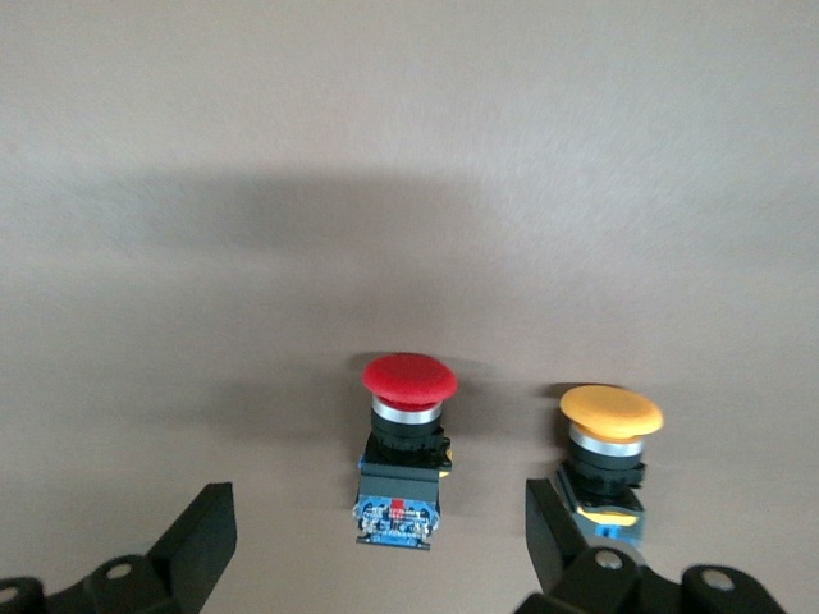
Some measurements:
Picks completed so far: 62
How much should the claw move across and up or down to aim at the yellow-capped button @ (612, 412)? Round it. 0.09 m to the right; 0.02 m up
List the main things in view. Red mushroom button, yellow mushroom button, black gripper fingers, plain pale surface
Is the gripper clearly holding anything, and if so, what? Nothing clearly held
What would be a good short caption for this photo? Two push buttons near a robot gripper
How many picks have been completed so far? 62 picks have been completed so far.
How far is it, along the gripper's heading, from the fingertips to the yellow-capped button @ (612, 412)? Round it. approx. 0.03 m
